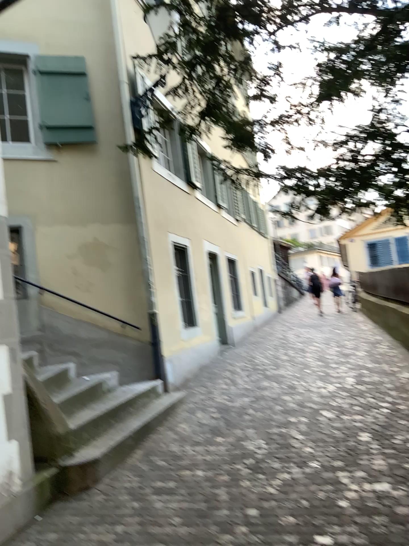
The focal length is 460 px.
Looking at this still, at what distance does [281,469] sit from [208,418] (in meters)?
1.57

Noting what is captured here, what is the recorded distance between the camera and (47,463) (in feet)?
11.6

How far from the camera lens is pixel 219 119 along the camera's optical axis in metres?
3.88

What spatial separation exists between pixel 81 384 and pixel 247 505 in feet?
8.17

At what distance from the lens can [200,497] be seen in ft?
10.6

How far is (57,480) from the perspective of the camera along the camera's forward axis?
11.4 feet

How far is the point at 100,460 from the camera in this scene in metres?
3.90

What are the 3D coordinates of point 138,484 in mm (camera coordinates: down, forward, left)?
(1642, 3521, 517)

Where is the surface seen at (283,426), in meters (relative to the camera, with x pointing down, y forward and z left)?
(1.53, 4.49, -0.77)

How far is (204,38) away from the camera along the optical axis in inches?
129

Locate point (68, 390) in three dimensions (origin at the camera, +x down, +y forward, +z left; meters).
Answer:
(1.20, 4.61, 1.39)

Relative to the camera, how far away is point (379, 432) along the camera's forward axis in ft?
13.1

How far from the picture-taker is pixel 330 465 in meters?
3.48

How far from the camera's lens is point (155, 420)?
16.3 feet
